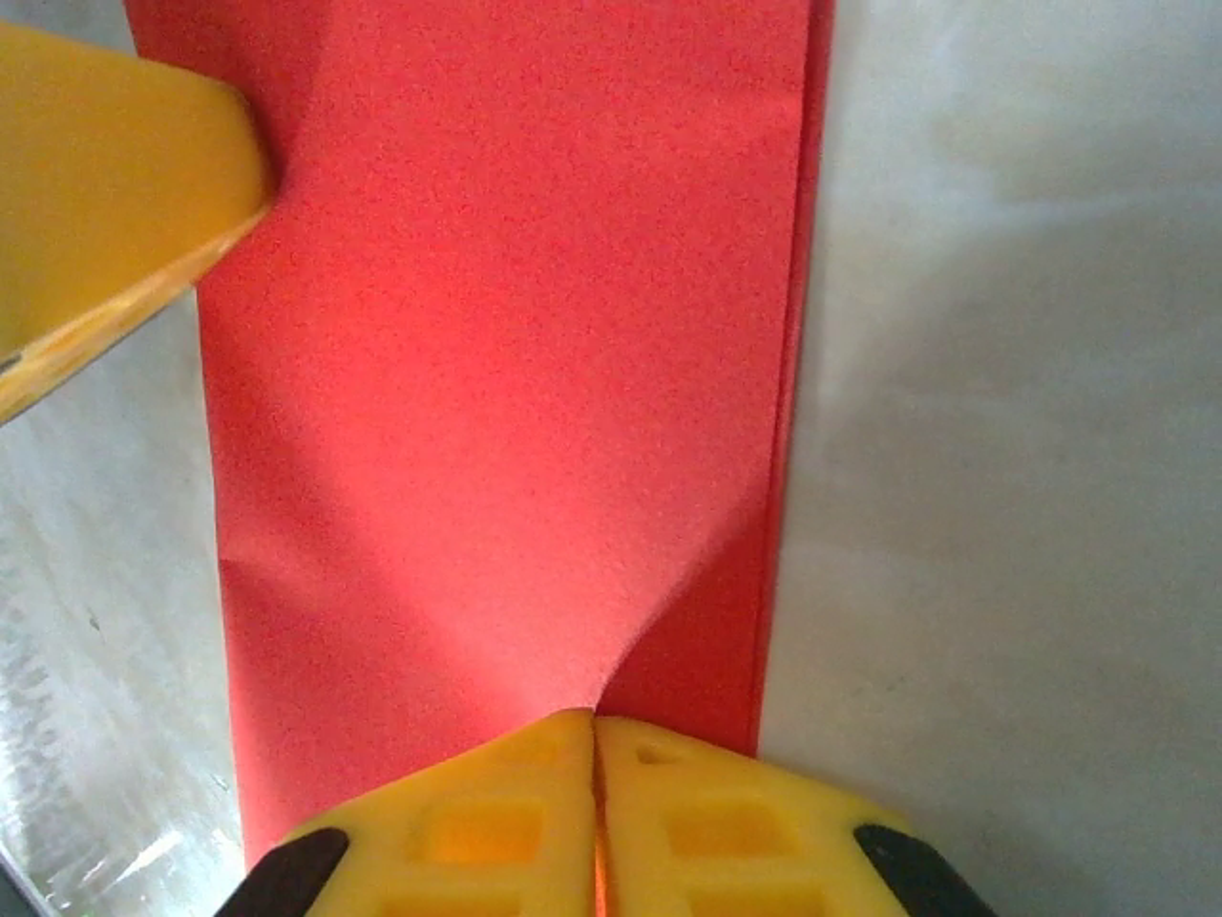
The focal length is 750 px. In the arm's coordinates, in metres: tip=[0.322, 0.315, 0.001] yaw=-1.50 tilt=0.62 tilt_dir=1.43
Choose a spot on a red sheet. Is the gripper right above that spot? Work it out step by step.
Red sheet: at (503, 329)
Where the gripper would land: (616, 750)
Gap right in the picture ≈ -0.013 m
Gap up in the picture ≈ 0.052 m
Picture right, in the arm's axes = (cos(yaw), sin(yaw)) = (cos(-1.50), sin(-1.50)) = (0.071, -0.997)
Picture up, in the arm's axes = (-sin(yaw), cos(yaw)) = (0.997, 0.071)
Move = gap right · picture right + gap up · picture up = -0.013 · (0.071, -0.997) + 0.052 · (0.997, 0.071) = (0.051, 0.017) m
Target = tip + move = (0.322, 0.315) + (0.051, 0.017) = (0.373, 0.332) m
Length of the move = √(0.051² + 0.017²) = 0.054 m
Lined up (within 0.02 m)? 0.054 ≥ 0.02, so no
